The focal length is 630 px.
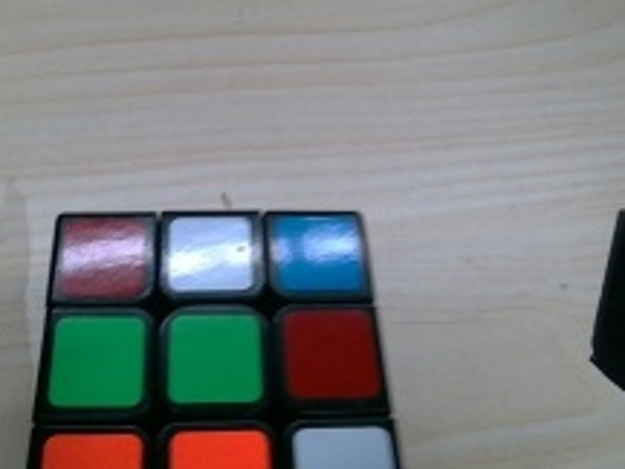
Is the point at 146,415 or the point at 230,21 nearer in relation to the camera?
the point at 146,415

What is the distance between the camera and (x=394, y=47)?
220 millimetres

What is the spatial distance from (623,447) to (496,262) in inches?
2.10

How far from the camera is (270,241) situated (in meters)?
0.112

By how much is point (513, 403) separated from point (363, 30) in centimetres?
13.2

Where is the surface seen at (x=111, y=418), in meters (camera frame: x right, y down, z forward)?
(-0.030, 0.028, 0.093)

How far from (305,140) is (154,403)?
0.115 m

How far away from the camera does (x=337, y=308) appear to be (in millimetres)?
108

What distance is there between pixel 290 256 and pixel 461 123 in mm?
116

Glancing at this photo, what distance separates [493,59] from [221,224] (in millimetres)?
149

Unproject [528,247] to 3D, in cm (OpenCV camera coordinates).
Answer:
(6.0, 0.3, 18.8)

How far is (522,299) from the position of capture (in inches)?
7.05

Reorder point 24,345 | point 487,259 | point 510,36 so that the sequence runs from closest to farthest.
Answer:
point 24,345 → point 487,259 → point 510,36

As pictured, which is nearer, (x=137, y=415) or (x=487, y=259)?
(x=137, y=415)

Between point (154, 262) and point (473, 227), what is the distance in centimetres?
11.0

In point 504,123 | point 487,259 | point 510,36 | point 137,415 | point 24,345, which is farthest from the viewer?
point 510,36

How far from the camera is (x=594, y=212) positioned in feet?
0.647

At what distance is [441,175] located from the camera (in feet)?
0.642

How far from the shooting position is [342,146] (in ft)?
0.642

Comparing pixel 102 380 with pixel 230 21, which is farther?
pixel 230 21

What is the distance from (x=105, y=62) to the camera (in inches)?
7.83

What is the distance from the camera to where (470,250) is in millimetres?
184

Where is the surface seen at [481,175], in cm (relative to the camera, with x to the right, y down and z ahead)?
(5.1, -1.8, 19.8)
